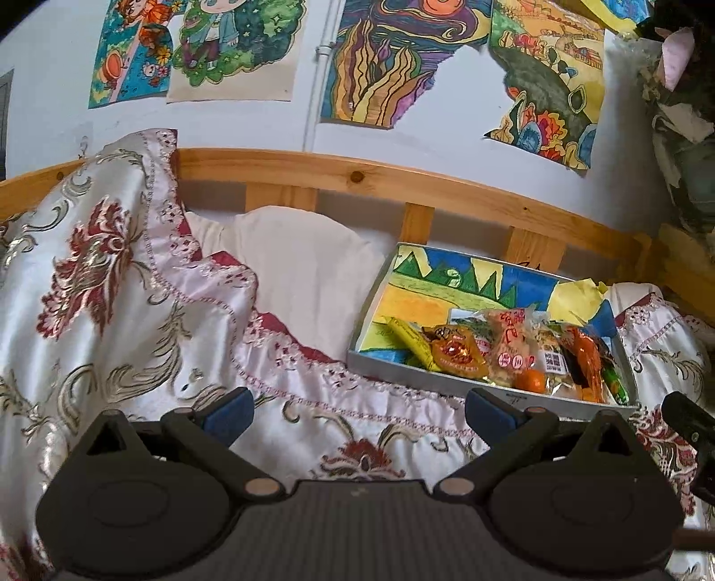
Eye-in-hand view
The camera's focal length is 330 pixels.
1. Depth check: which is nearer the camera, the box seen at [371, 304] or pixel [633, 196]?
That's the box seen at [371, 304].
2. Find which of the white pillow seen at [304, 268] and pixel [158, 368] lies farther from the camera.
Looks like the white pillow seen at [304, 268].
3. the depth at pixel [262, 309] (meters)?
It's about 0.384m away.
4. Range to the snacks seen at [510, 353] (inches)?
It's about 12.9in away.
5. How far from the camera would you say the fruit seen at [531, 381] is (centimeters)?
Around 30.8cm.
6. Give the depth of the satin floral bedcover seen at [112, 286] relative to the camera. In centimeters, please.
It's about 23.1cm away.
